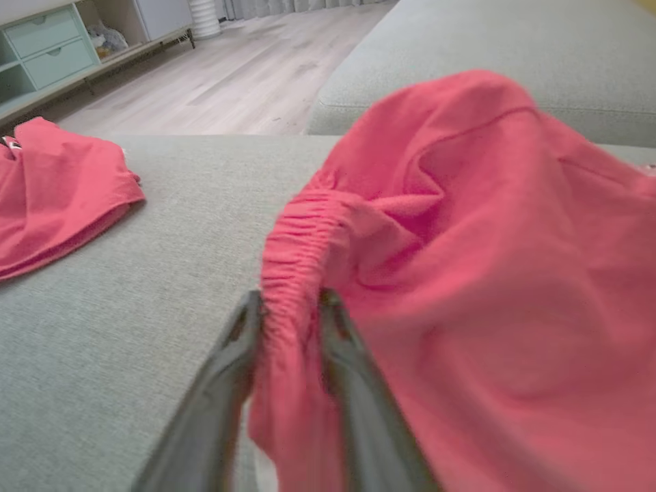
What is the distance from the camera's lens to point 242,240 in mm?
209

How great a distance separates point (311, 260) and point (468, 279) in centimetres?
4.5

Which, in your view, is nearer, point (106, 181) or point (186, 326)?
point (186, 326)

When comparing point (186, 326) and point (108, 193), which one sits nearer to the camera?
point (186, 326)

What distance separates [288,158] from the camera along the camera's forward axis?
0.983ft

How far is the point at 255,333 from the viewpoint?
8.3 cm

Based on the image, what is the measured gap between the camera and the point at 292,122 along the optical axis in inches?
51.85

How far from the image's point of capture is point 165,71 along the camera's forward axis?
2179mm

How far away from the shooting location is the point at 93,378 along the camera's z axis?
14.6 centimetres

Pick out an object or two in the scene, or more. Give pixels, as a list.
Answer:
- gathered band (291, 273)

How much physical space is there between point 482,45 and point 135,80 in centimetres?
230.7

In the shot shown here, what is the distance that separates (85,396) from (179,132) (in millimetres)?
1441

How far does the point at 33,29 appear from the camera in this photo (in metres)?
1.518

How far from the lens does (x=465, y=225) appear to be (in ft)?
0.343

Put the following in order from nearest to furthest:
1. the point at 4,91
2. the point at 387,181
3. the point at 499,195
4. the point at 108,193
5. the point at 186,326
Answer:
the point at 499,195 → the point at 387,181 → the point at 186,326 → the point at 108,193 → the point at 4,91

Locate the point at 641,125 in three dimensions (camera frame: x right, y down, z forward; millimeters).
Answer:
(349, -134, 415)

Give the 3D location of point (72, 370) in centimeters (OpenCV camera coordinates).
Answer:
(-12.9, 6.2, 15.0)

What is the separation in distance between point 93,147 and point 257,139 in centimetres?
15.2
